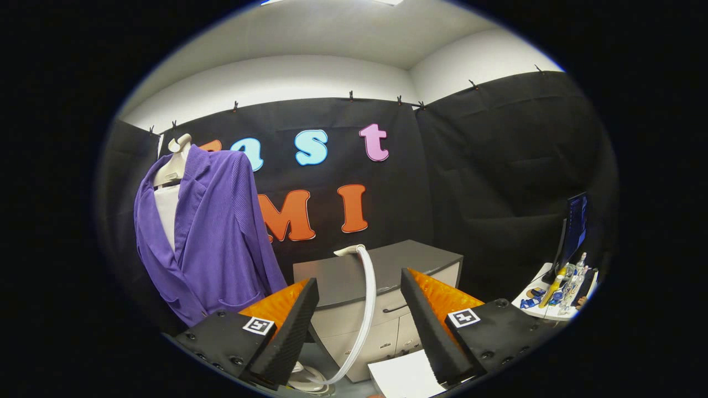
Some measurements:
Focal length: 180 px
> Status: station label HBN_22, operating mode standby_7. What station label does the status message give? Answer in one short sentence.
The station label is HBN_22.
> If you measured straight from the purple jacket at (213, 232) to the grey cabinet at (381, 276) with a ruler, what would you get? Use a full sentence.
The Euclidean distance from the purple jacket at (213, 232) to the grey cabinet at (381, 276) measures 45.7 centimetres.
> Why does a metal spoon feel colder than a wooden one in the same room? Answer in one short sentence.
Metal conducts heat away from your hand faster than wood does.
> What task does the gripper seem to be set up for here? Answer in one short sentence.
It seems to be about to steam a hanging jacket using a white hose.
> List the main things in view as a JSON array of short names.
["purple jacket", "hanger", "white hose", "grey-topped cabinet", "black curtain", "colourful letters", "monitor", "gripper fingers"]
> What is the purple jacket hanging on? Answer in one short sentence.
The purple jacket is on a pale hanger.
